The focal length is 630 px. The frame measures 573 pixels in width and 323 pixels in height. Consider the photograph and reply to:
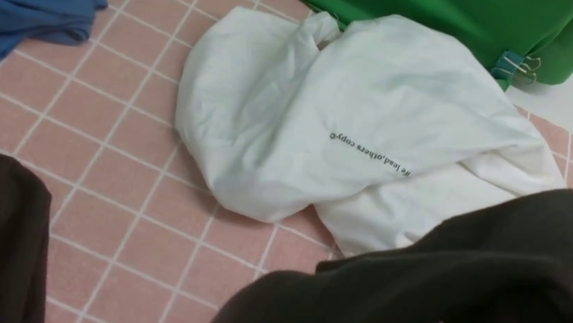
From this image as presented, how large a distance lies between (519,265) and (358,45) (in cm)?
42.1

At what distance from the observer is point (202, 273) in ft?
1.507

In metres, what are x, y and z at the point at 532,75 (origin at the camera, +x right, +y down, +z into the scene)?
(0.235, -0.082, 0.592)

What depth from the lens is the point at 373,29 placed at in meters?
0.524

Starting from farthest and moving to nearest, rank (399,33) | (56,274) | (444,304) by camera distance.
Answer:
(399,33) > (56,274) > (444,304)

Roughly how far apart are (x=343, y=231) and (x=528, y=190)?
0.542 feet

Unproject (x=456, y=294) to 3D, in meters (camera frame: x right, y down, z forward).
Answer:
(0.028, 0.022, 0.100)

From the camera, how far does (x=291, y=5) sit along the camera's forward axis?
1.945 feet

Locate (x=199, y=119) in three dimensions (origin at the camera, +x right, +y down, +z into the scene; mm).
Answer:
(-66, -32, 483)

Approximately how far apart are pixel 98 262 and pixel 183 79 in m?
0.158

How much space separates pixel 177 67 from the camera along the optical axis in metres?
0.532

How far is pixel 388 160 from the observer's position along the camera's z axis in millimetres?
470

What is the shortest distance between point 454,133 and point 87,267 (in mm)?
287

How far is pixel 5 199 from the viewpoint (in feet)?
1.392

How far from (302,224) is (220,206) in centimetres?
6.5

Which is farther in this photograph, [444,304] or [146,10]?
[146,10]

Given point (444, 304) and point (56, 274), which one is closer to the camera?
point (444, 304)

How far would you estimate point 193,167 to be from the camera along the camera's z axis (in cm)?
49.5

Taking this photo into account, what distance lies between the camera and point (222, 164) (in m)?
0.466

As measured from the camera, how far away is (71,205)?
0.457m

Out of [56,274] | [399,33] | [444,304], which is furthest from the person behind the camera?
[399,33]

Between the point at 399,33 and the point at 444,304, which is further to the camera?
the point at 399,33

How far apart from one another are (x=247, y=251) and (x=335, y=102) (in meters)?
0.131
